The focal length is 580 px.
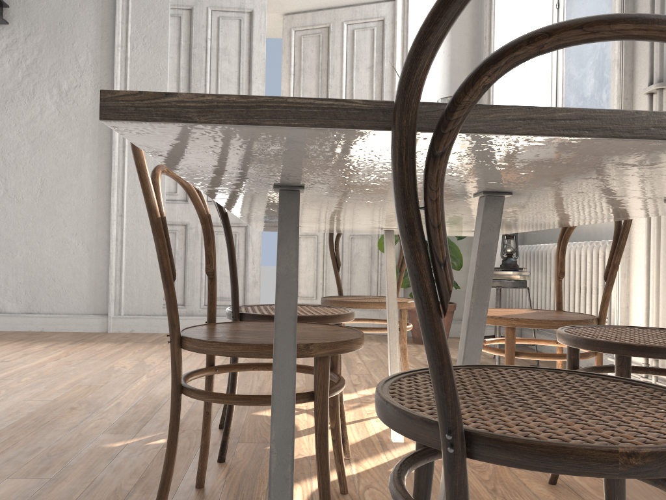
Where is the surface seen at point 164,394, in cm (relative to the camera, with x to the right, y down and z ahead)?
(-76, 63, 259)

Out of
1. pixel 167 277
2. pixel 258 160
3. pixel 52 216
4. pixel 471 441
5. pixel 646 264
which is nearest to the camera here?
pixel 471 441

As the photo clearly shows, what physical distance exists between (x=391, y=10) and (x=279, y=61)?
3971 cm

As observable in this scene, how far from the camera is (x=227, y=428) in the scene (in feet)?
5.82

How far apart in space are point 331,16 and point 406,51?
77 centimetres

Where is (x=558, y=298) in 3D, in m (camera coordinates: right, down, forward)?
(0.85, 0.16, 2.17)

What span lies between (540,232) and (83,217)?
11.7 ft

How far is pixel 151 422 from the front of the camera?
2159mm

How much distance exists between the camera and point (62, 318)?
4.61m

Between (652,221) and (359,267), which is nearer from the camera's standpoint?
(652,221)

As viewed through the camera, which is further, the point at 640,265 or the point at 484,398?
the point at 640,265

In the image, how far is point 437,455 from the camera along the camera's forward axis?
873 millimetres

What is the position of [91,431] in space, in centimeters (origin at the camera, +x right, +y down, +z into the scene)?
(-85, 62, 202)

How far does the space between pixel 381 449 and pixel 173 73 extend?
3.84 meters

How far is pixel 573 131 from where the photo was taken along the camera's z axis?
58cm

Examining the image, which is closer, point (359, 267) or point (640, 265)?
point (640, 265)

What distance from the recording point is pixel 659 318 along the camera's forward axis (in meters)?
2.33

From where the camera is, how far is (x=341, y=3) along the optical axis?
16.3 ft

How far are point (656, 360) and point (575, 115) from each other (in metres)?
2.12

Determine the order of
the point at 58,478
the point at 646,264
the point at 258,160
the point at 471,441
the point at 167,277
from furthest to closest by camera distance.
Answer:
the point at 646,264
the point at 58,478
the point at 167,277
the point at 258,160
the point at 471,441

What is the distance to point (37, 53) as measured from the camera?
464cm

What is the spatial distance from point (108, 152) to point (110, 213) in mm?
503

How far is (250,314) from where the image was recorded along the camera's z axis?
1785mm
